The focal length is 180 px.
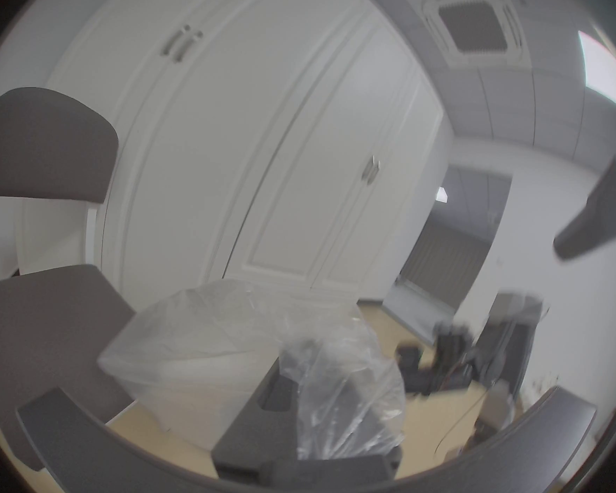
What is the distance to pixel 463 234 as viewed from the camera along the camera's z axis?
16.652ft

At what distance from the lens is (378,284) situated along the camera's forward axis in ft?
7.608

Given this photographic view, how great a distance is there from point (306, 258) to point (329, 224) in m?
0.167

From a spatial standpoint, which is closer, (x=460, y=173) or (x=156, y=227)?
(x=156, y=227)

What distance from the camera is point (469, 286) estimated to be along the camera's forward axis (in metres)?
4.527

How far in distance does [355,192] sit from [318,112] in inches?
13.69

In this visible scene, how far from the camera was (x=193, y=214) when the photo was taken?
461 millimetres

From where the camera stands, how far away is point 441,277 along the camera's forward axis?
530.3 cm

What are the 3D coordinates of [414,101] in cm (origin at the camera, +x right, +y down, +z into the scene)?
(55.3, -74.7, 69.6)

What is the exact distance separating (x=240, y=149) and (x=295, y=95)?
0.806 feet

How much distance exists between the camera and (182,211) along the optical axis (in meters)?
0.442

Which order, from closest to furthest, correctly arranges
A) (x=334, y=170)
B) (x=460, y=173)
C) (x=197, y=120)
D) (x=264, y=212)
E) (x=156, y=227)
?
(x=197, y=120)
(x=156, y=227)
(x=264, y=212)
(x=334, y=170)
(x=460, y=173)

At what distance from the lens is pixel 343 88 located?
1.703 ft

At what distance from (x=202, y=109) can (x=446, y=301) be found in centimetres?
699.8

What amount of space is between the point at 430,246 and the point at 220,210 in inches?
275.56

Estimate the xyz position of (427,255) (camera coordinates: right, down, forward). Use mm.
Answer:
(4224, 305, 5741)

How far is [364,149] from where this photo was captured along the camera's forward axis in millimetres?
671

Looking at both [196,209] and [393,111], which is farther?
[393,111]

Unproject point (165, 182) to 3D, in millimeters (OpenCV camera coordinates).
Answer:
(-378, -172, 389)

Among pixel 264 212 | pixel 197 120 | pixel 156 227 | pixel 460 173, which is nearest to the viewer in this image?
pixel 197 120

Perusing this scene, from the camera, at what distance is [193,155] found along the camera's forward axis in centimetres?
40.2

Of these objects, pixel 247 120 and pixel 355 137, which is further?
pixel 355 137

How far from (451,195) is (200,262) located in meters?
5.261
